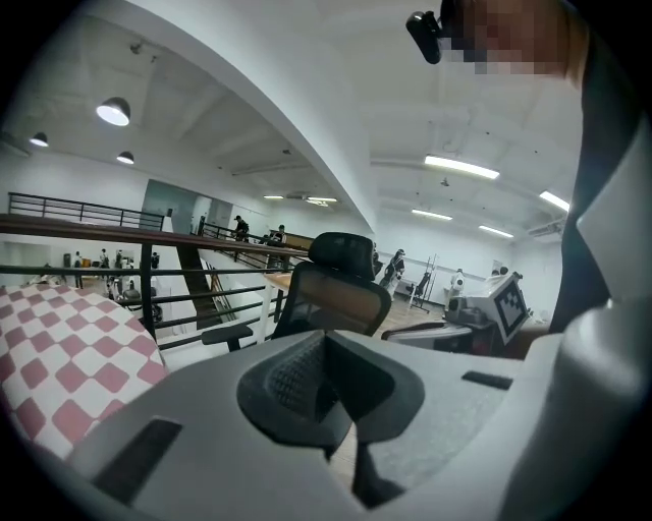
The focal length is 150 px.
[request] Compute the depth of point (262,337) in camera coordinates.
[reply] 1312 mm, roughly.
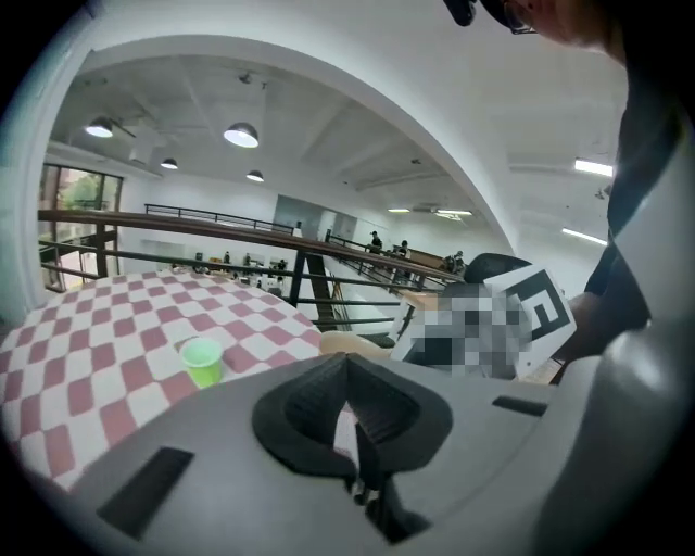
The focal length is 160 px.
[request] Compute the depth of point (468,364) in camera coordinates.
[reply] 130 mm, roughly.
